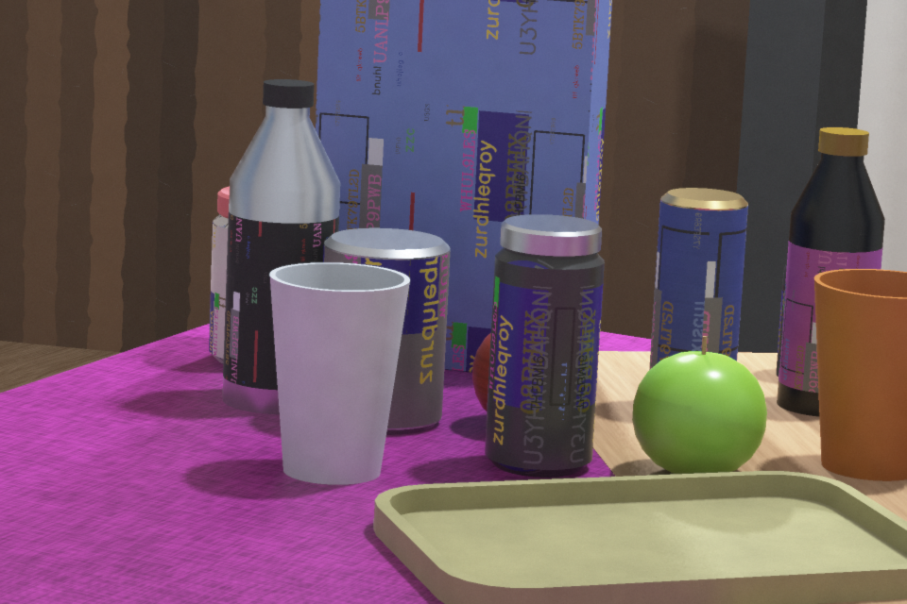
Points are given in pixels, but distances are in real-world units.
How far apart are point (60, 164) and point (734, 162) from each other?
3.991ft

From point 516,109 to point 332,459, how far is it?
329 mm

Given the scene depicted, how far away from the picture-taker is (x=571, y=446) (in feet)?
5.247

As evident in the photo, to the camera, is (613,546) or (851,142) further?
(851,142)

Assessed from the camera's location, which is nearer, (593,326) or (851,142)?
(593,326)

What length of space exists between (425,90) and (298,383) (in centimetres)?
31.5

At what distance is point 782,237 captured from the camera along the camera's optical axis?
3.140 meters

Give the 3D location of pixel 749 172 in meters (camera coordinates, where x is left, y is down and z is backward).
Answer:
(-0.323, -0.142, -3.145)

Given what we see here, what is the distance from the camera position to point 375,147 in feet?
5.983

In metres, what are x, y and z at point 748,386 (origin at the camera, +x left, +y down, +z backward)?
(-0.163, 0.047, -1.596)

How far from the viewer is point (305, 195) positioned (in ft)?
5.535

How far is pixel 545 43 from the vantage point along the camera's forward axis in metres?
1.786

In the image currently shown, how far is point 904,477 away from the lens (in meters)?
1.634

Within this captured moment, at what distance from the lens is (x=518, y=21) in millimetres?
1787

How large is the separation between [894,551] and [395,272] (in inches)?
12.42

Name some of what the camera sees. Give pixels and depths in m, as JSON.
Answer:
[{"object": "tray", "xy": [647, 540], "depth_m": 1.483}, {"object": "cup", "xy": [335, 366], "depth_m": 1.548}]

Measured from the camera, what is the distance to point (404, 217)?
1.828 m

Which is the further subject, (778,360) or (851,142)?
(778,360)
